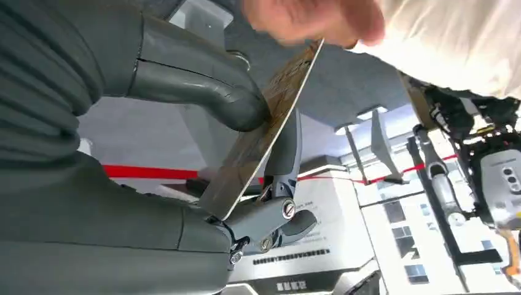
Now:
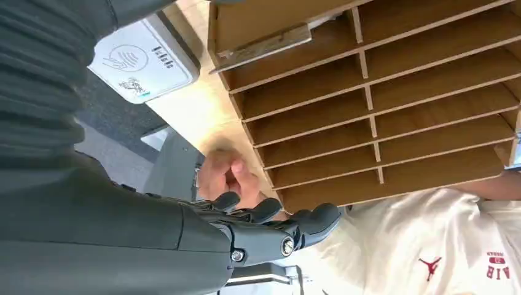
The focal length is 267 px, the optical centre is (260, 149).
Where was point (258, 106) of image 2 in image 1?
out of view
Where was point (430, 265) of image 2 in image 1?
out of view
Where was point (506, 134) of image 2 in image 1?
out of view
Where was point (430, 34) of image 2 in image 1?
out of view
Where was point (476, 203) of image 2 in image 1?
out of view
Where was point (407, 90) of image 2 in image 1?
out of view
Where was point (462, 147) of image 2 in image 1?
out of view
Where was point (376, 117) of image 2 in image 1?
out of view
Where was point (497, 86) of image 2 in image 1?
out of view
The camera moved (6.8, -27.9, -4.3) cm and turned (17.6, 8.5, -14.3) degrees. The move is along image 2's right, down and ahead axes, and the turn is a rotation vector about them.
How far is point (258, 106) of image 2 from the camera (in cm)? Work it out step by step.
In image 1: out of view, so can't triangulate
Depth by eye ≈ 21.8 cm
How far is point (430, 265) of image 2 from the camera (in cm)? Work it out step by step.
In image 1: out of view, so can't triangulate
Depth by eye ≈ 64.9 cm
